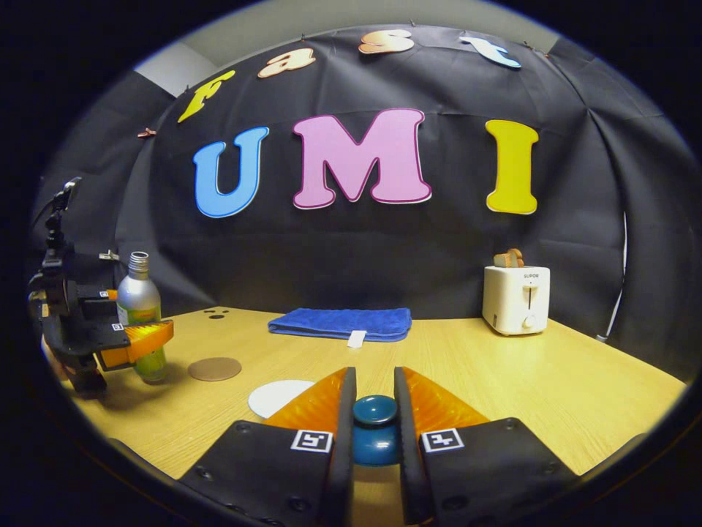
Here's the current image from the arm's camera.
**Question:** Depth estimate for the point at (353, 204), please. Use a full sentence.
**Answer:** The depth of the point at (353, 204) is 24.0 inches.

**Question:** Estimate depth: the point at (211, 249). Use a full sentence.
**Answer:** The distance from the camera to the point at (211, 249) is 29.2 inches.

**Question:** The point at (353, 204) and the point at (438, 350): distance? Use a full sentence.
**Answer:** In the real scene, the point at (353, 204) and the point at (438, 350) are separated by 17.9 inches, point to point.

